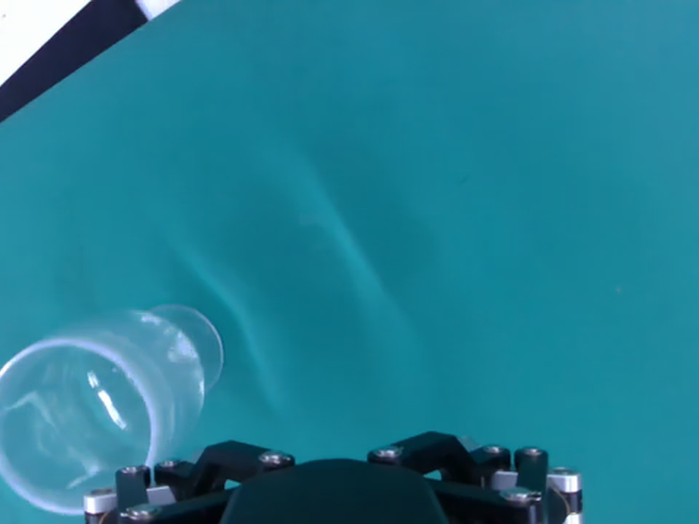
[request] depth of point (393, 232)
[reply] 407 millimetres
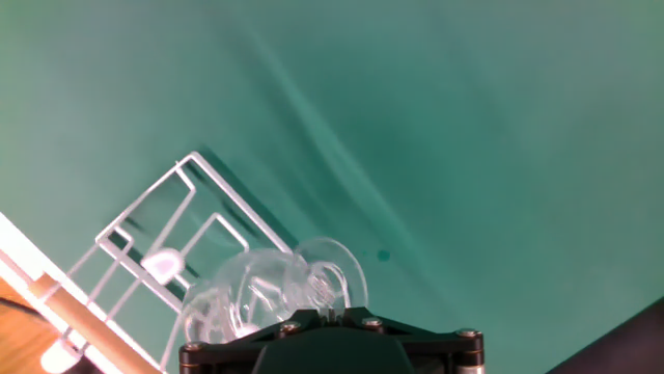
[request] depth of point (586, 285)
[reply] 520 millimetres
